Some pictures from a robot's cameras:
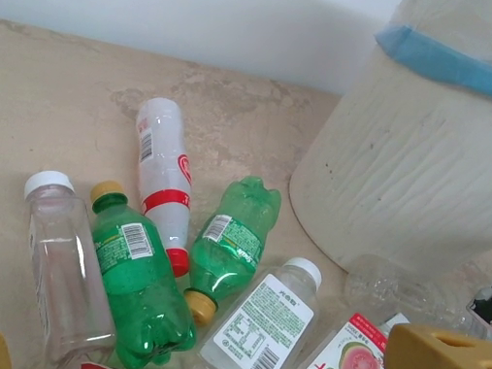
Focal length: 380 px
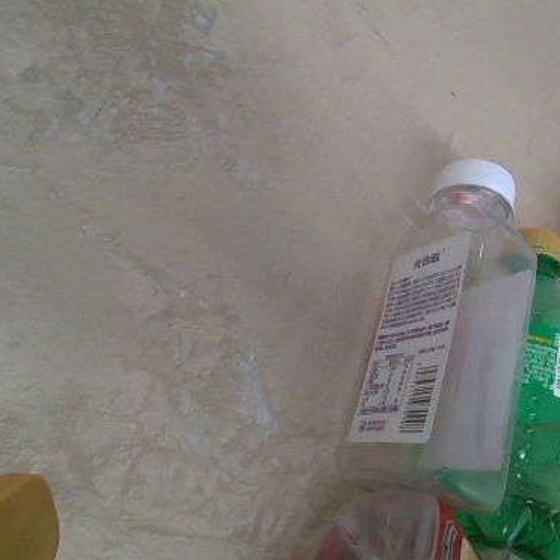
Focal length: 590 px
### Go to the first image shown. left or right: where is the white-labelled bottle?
left

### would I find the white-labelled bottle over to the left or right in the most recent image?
right

